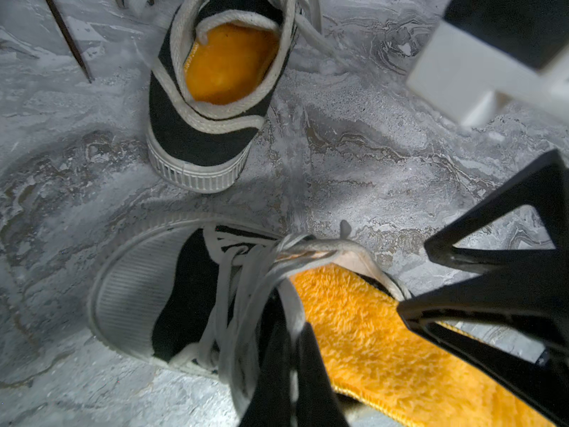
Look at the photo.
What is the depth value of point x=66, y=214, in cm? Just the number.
17.8
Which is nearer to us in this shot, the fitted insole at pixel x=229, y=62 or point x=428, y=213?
fitted insole at pixel x=229, y=62
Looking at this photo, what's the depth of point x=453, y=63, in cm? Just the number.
7.7
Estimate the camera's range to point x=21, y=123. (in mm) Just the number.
179
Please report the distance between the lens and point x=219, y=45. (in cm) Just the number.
18.4
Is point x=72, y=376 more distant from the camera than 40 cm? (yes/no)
no
